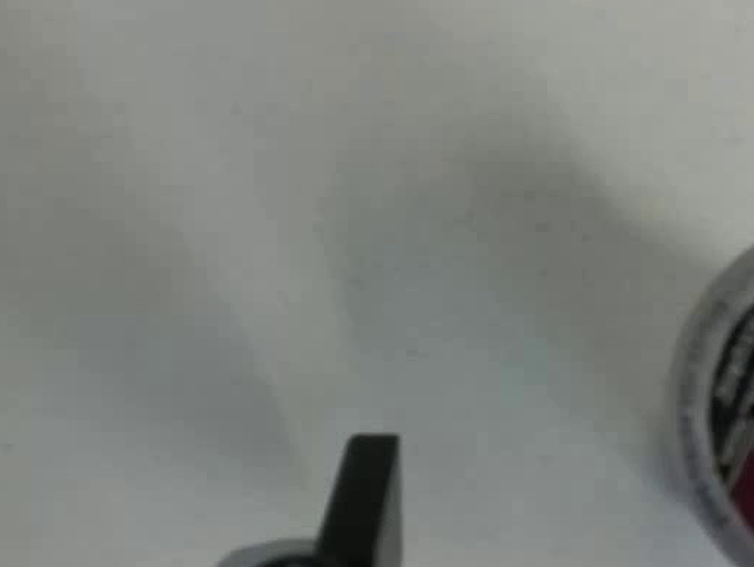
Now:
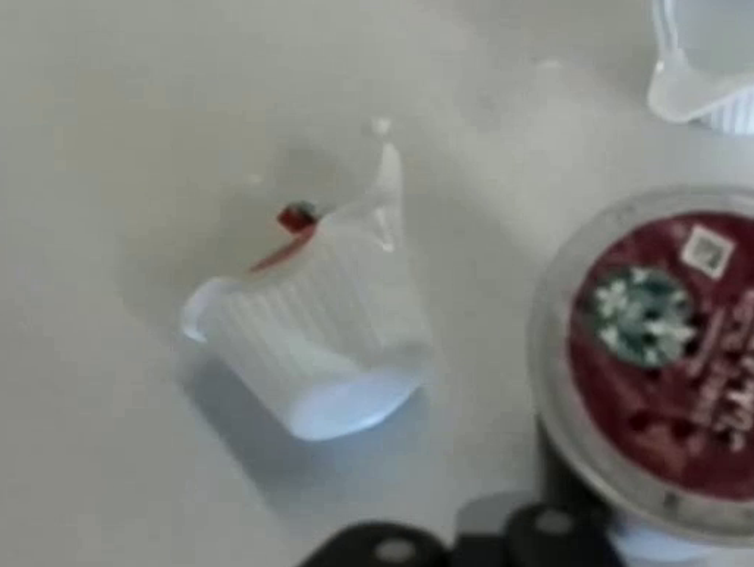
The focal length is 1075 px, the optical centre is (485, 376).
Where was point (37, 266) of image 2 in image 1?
out of view
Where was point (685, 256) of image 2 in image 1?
moved
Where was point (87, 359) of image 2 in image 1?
out of view
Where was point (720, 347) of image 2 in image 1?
moved
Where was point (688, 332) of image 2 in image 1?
moved
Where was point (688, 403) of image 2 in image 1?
moved
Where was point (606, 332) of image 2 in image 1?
moved
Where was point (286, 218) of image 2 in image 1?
out of view
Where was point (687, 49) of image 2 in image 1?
out of view
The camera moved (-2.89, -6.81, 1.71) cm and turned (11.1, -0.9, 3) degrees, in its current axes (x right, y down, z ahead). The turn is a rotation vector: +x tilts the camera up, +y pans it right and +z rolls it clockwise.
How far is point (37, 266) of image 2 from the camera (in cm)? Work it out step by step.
In image 1: out of view, so can't triangulate
Estimated depth ≈ 20.5 cm
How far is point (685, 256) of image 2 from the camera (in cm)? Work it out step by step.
In image 1: it moved, so can't triangulate
Estimated depth ≈ 14.2 cm
